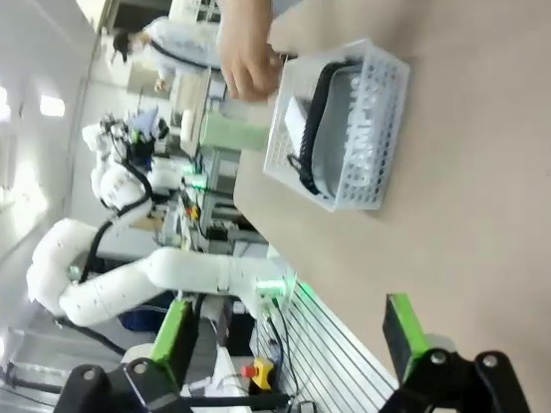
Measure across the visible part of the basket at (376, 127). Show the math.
Actual span ≈ 21.5 cm
Edges: (319, 204), (352, 42)
Span in pixels = sqrt((352 - 319)^2 + (204 - 42)^2) = 165 px
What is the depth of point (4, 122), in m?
2.370
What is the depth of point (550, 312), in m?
0.213
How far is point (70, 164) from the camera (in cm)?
450.7
